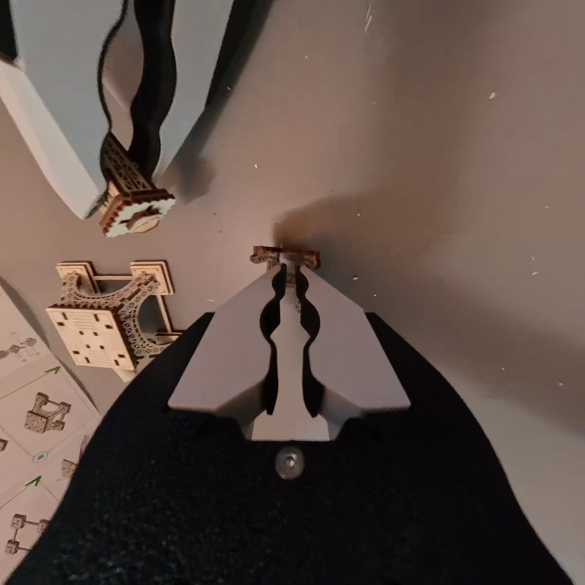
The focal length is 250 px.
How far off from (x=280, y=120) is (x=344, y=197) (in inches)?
2.05

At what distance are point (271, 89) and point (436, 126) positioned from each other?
0.085m

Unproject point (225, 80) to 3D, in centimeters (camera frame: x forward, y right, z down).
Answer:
(12.5, -3.4, -10.7)

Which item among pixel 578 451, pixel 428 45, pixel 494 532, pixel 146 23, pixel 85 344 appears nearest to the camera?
pixel 494 532

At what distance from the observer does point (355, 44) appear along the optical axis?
114 mm

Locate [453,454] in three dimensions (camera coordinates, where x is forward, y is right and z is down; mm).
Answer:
(55, 36, 36)

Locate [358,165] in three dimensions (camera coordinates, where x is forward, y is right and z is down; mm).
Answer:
(135, 36, -69)

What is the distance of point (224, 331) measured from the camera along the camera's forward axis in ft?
0.288

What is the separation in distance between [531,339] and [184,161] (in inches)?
9.78

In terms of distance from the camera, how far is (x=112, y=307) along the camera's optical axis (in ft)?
0.500

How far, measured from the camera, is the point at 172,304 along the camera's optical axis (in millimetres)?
188

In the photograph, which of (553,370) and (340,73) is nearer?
(340,73)

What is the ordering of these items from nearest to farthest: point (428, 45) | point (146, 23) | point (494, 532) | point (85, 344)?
point (494, 532) < point (146, 23) < point (428, 45) < point (85, 344)

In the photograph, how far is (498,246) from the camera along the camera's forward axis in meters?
0.143

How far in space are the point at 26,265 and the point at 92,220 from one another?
7.6 centimetres

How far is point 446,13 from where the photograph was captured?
0.348ft

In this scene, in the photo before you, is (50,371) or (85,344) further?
(50,371)

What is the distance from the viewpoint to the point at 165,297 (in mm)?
187

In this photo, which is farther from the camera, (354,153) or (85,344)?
(85,344)

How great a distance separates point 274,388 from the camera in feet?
0.253

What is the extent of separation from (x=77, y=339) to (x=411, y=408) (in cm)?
20.1

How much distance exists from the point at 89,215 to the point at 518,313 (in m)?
0.248

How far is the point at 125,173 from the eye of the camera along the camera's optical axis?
0.108 meters
